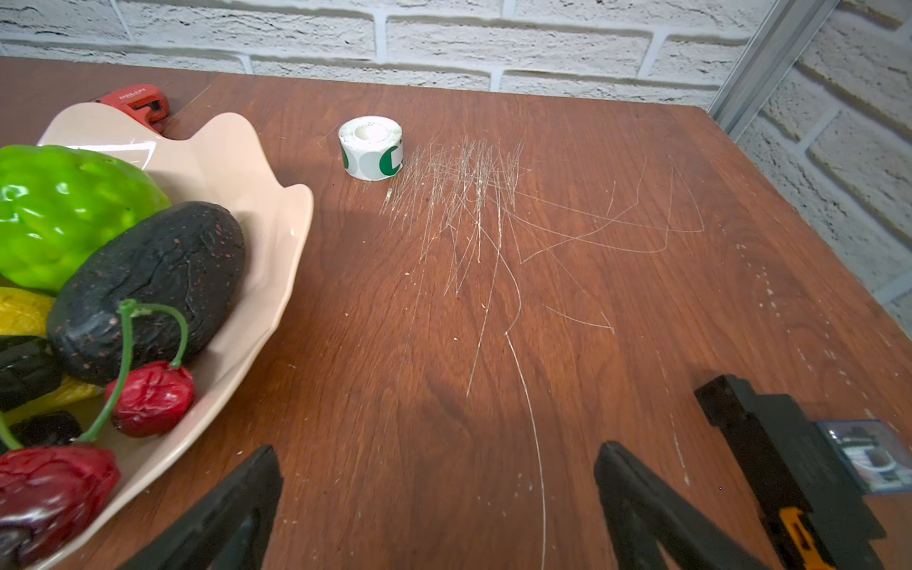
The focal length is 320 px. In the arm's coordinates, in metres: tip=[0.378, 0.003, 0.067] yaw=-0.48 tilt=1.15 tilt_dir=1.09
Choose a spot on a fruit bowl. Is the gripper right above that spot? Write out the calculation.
Fruit bowl: at (213, 167)
Spot straight below the gripper: (435, 492)
Error right in the image ~ -0.143 m
Error up in the image ~ 0.162 m
Image right, in the arm's axes = (cos(yaw), sin(yaw)) = (cos(-0.48), sin(-0.48)) = (0.887, -0.462)
Image up, in the arm's axes = (-sin(yaw), cos(yaw)) = (0.462, 0.887)
Move = error right * image right + error up * image up = -0.143 * (0.887, -0.462) + 0.162 * (0.462, 0.887) = (-0.052, 0.210) m
Goal = tip + move = (0.378, 0.003) + (-0.052, 0.210) = (0.326, 0.213) m
Distance to move = sqrt((-0.052)**2 + 0.210**2) = 0.216 m
Lined up (within 0.02 m)? 0.216 >= 0.02, so no
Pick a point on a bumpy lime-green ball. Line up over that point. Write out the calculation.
Bumpy lime-green ball: at (74, 196)
Spot straight below the gripper: (435, 492)
Error right in the image ~ -0.169 m
Error up in the image ~ 0.102 m
Image right, in the arm's axes = (cos(yaw), sin(yaw)) = (cos(-0.48), sin(-0.48)) = (0.887, -0.462)
Image up, in the arm's axes = (-sin(yaw), cos(yaw)) = (0.462, 0.887)
Move = error right * image right + error up * image up = -0.169 * (0.887, -0.462) + 0.102 * (0.462, 0.887) = (-0.103, 0.169) m
Goal = tip + move = (0.378, 0.003) + (-0.103, 0.169) = (0.275, 0.172) m
Distance to move = sqrt((-0.103)**2 + 0.169**2) = 0.198 m
Lined up before moving (within 0.02 m)? 0.198 >= 0.02, so no
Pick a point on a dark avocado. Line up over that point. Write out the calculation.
Dark avocado: at (172, 262)
Spot straight below the gripper: (435, 492)
Error right in the image ~ -0.118 m
Error up in the image ~ 0.076 m
Image right, in the arm's axes = (cos(yaw), sin(yaw)) = (cos(-0.48), sin(-0.48)) = (0.887, -0.462)
Image up, in the arm's axes = (-sin(yaw), cos(yaw)) = (0.462, 0.887)
Move = error right * image right + error up * image up = -0.118 * (0.887, -0.462) + 0.076 * (0.462, 0.887) = (-0.070, 0.122) m
Goal = tip + move = (0.378, 0.003) + (-0.070, 0.122) = (0.308, 0.125) m
Distance to move = sqrt((-0.070)**2 + 0.122**2) = 0.141 m
Lined up before moving (within 0.02 m)? 0.141 >= 0.02, so no
